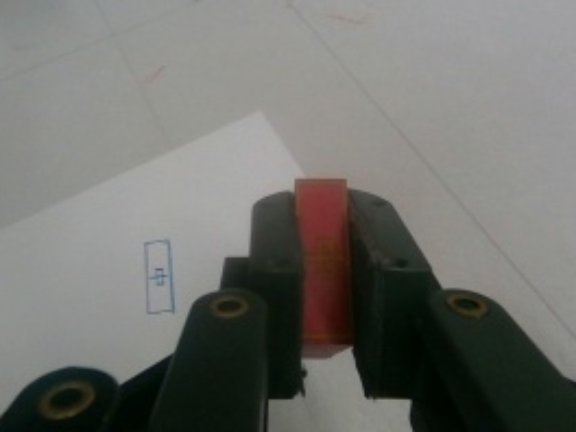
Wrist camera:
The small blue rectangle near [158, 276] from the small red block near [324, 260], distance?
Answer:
approximately 11 centimetres
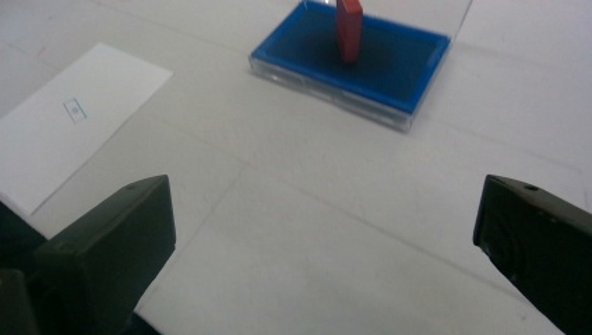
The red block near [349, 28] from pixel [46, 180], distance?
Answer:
approximately 24 centimetres
